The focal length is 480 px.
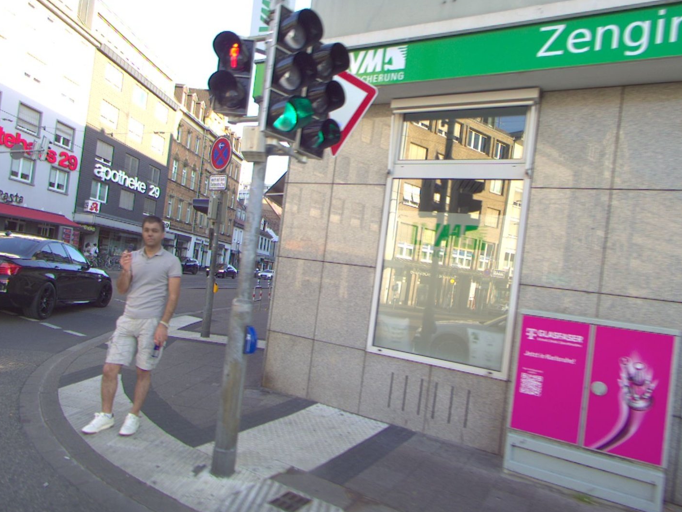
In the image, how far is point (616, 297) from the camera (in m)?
3.95

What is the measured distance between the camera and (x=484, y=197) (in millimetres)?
8585

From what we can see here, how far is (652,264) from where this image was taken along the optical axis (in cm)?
385

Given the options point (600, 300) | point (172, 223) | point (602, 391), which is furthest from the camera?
point (172, 223)

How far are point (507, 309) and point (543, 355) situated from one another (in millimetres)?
620

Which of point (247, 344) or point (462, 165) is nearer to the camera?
point (462, 165)

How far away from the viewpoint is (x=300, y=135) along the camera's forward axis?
3.23 m

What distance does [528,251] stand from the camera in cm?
433

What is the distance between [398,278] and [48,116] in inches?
1403

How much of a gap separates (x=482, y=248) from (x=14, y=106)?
3454 centimetres

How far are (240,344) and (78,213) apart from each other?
110 feet

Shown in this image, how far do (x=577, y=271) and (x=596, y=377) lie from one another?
92cm

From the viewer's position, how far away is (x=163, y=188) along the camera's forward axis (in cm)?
4882

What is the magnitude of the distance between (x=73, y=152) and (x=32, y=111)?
434 centimetres

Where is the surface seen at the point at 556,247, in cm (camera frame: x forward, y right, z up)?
(422, 193, 7)

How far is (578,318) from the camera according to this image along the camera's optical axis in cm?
389

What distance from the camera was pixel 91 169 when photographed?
3755 cm

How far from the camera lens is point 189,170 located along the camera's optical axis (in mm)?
54351

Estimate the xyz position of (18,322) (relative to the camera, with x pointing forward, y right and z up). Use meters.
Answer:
(8.38, -5.62, -1.12)

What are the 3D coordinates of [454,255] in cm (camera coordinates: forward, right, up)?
(465, 111, 1)

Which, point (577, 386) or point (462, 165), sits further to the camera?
point (462, 165)

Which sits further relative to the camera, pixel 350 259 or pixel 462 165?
pixel 350 259

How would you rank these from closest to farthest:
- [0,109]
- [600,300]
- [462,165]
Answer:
[600,300] → [462,165] → [0,109]
